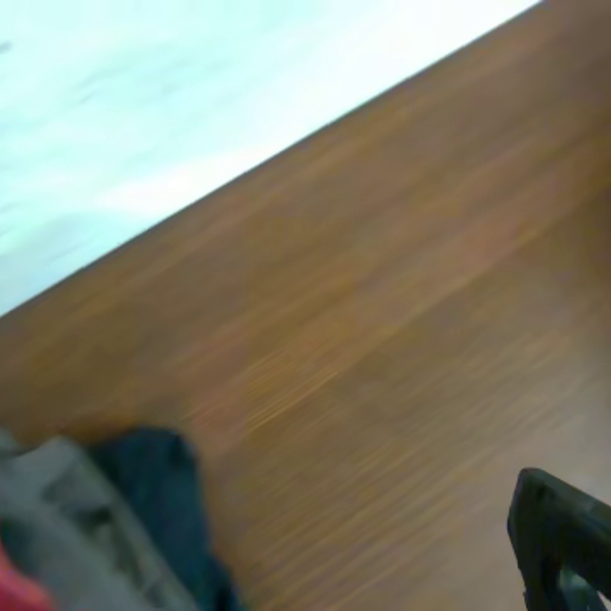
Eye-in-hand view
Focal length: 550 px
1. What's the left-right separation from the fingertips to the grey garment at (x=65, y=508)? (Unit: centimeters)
7.9 centimeters left.
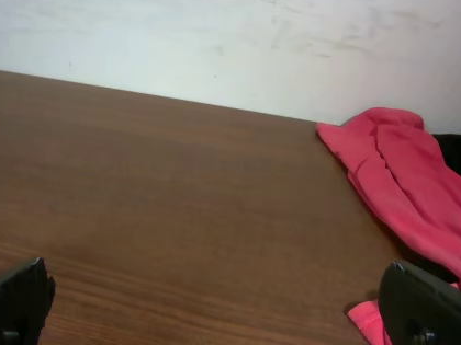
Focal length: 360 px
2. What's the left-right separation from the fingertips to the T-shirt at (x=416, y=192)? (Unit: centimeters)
24.6 centimeters right.
